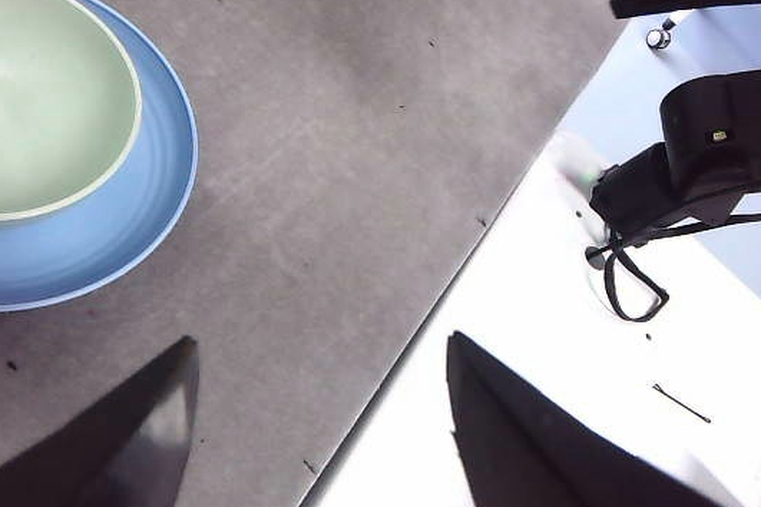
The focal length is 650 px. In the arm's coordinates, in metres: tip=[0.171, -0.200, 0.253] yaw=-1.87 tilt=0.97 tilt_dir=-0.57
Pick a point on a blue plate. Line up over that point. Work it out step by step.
Blue plate: pixel (42, 261)
Where the gripper would land: (146, 505)
Error right in the picture ≈ -0.067 m
Error up in the picture ≈ 0.095 m
Picture right, in the arm's axes = (cos(yaw), sin(yaw)) = (cos(-1.87), sin(-1.87)) = (-0.295, -0.956)
Picture up, in the arm's axes = (-sin(yaw), cos(yaw)) = (0.956, -0.295)
Move = error right · picture right + error up · picture up = -0.067 · (-0.295, -0.956) + 0.095 · (0.956, -0.295) = (0.111, 0.036) m
Target = tip + move = (0.171, -0.200) + (0.111, 0.036) = (0.282, -0.164) m
Length of the move = √(0.111² + 0.036²) = 0.117 m
Lined up already (within 0.02 m)? 0.117 ≥ 0.02, so no
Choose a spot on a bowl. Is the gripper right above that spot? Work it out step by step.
Bowl: pixel (0, 96)
Where the gripper would land: (146, 505)
Error right in the picture ≈ -0.105 m
Error up in the picture ≈ 0.179 m
Picture right, in the arm's axes = (cos(yaw), sin(yaw)) = (cos(-1.87), sin(-1.87)) = (-0.295, -0.956)
Picture up, in the arm's axes = (-sin(yaw), cos(yaw)) = (0.956, -0.295)
Move = error right · picture right + error up · picture up = -0.105 · (-0.295, -0.956) + 0.179 · (0.956, -0.295) = (0.202, 0.048) m
Target = tip + move = (0.171, -0.200) + (0.202, 0.048) = (0.373, -0.152) m
Length of the move = √(0.202² + 0.048²) = 0.208 m
Lined up (within 0.02 m)? 0.208 ≥ 0.02, so no
